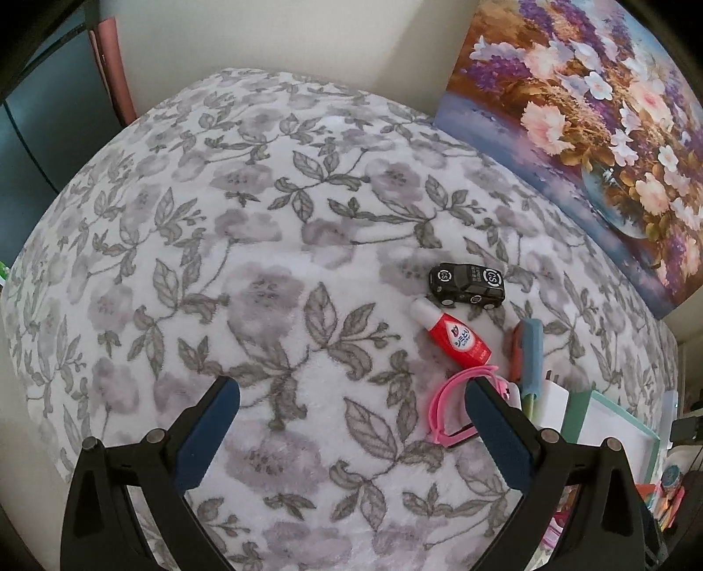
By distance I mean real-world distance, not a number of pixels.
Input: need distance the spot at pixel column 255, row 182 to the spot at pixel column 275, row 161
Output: 4.0 centimetres
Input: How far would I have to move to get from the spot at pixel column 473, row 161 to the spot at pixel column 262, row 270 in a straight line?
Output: 30.9 centimetres
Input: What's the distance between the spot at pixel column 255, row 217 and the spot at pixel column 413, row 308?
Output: 16.6 centimetres
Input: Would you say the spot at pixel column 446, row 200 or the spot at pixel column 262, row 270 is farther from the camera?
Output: the spot at pixel column 446, row 200
